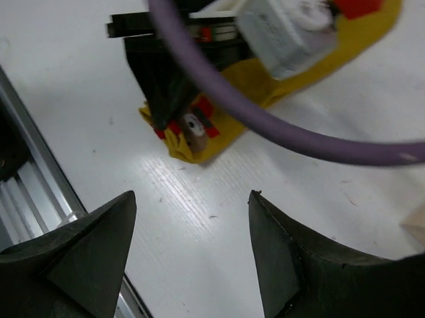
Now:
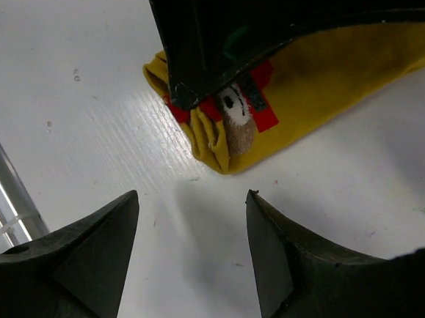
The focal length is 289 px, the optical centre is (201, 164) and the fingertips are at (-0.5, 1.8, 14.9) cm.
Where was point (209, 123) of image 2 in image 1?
[174, 135]
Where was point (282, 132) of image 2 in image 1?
[223, 137]
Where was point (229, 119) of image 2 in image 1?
[192, 133]
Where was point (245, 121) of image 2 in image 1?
[201, 133]
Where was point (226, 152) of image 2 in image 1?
[188, 150]
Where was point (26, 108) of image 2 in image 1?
[80, 144]
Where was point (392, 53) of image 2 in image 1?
[264, 89]
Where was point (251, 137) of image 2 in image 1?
[206, 141]
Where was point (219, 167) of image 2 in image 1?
[187, 159]
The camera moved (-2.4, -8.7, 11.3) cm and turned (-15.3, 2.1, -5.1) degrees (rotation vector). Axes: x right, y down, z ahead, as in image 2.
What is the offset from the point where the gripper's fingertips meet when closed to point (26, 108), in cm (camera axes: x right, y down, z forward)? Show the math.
Same point in image 1: (80, 144)
Lens distortion: small
With the camera's turn undone = (80, 144) rotated by (15.3, -2.1, 5.1) degrees = (65, 50)
Disparity in y = 50 - 108 = -58 px
Pixels from centre = 50 - 164 = -114 px
Depth = (focal length * move down - pixels from centre * move ahead) / disparity = (289 * (-8.7) - (-114) * 11.3) / (-58) = (-2514.3 - (-1288.2)) / (-58) = -1226.1 / (-58) = 21.1 cm
Right of the camera = (x - centre x) * depth / focal length = (26 - 201) * 21.1 / 289 = -12.8 cm
Down from the camera = (y - centre y) * depth / focal length = (108 - 164) * 21.1 / 289 = -4.1 cm
From the fingertips = (right, down, depth) - fingertips = (-12.8, -4.1, 21.1) - (-0.5, 1.8, 14.9) = (-12.3, -5.9, 6.2) cm
Is that point where the fingertips would close? no
